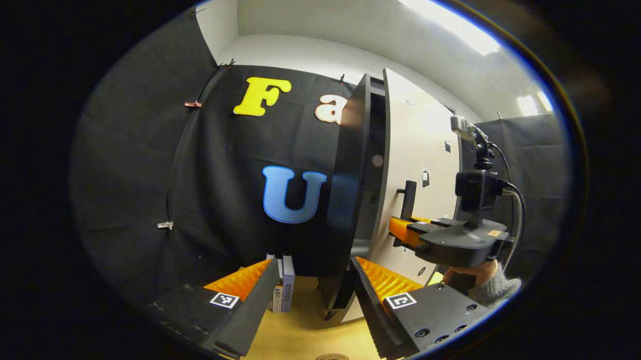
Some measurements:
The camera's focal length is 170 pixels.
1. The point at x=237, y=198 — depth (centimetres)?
~72.4 centimetres.
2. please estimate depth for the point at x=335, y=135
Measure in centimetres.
~86.8 centimetres.
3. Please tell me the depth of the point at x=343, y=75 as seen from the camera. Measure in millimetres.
~950 millimetres.
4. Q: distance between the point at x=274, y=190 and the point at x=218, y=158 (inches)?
~13.3 inches.
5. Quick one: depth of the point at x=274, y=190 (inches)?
~30.1 inches.
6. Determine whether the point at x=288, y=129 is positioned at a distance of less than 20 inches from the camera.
Nope.
